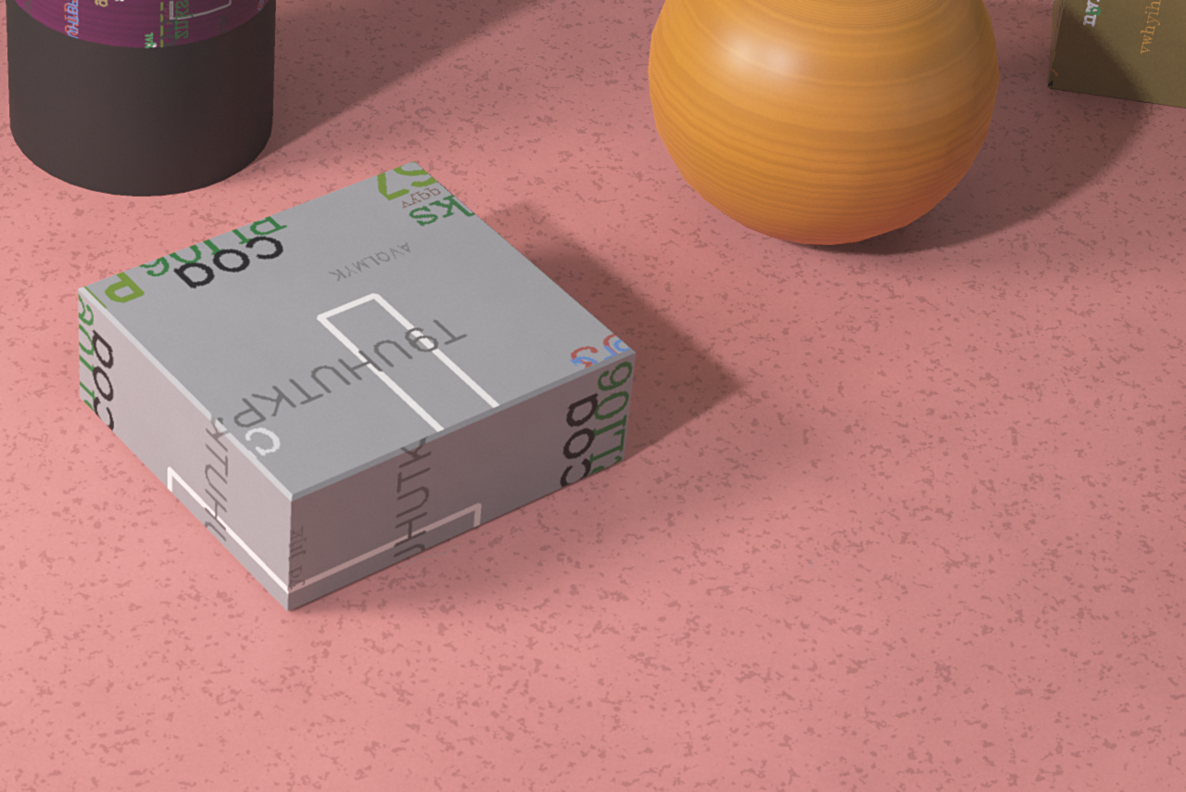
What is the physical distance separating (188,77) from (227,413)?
0.369ft

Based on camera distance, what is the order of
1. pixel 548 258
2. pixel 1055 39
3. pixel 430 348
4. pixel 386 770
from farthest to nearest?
pixel 1055 39
pixel 548 258
pixel 430 348
pixel 386 770

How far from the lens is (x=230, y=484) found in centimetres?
67.5

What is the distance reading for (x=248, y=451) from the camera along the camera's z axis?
665 millimetres

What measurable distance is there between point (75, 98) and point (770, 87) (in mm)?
153

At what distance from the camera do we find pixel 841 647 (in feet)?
2.231

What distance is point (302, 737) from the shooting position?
2.130ft

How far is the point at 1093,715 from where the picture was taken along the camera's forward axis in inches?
26.42

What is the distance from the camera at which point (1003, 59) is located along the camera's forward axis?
0.844 m

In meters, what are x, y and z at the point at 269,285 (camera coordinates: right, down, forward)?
(-0.066, -0.022, 0.704)

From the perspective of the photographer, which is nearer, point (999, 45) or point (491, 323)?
point (491, 323)

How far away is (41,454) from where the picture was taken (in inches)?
27.74

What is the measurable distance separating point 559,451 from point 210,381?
7.3 centimetres

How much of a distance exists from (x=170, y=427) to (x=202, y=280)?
34mm

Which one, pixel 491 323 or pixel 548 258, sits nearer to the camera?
pixel 491 323

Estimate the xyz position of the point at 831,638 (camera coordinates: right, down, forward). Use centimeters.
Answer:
(4.7, 4.8, 68.2)

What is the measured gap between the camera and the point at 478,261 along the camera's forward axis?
2.350 feet

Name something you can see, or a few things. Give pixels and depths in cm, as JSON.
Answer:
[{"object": "box", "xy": [352, 380], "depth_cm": 68.3}]
